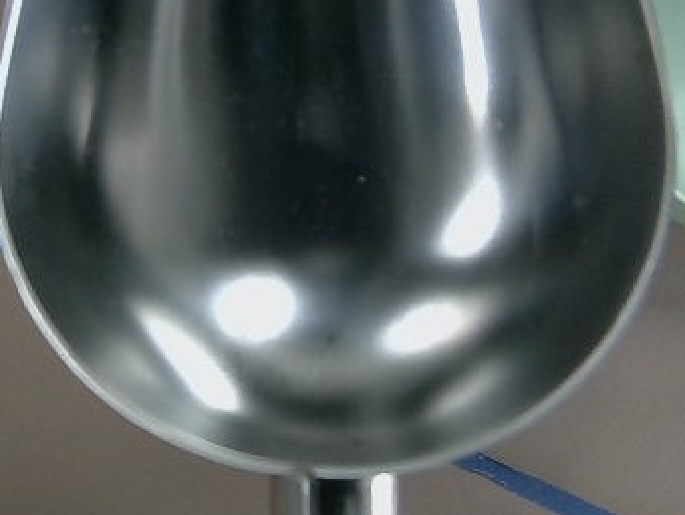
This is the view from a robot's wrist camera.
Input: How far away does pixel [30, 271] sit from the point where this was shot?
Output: The distance from the camera to pixel [30, 271] comes out to 13.6 centimeters.
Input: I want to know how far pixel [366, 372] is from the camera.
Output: In this image, the depth of pixel [366, 372] is roughly 14.7 centimeters.
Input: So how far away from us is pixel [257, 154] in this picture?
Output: Pixel [257, 154] is at a depth of 15.7 centimeters.
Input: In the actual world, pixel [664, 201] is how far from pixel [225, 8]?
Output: The distance from pixel [664, 201] to pixel [225, 8] is 8.0 centimeters.
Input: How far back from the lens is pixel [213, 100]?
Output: The camera depth at pixel [213, 100] is 15.7 centimeters.
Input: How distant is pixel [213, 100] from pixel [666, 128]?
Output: In the real scene, pixel [666, 128] and pixel [213, 100] are separated by 7.5 centimeters, point to point.
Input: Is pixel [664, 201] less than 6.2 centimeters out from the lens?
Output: No.
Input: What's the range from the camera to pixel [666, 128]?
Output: Pixel [666, 128] has a depth from the camera of 15.5 centimeters.
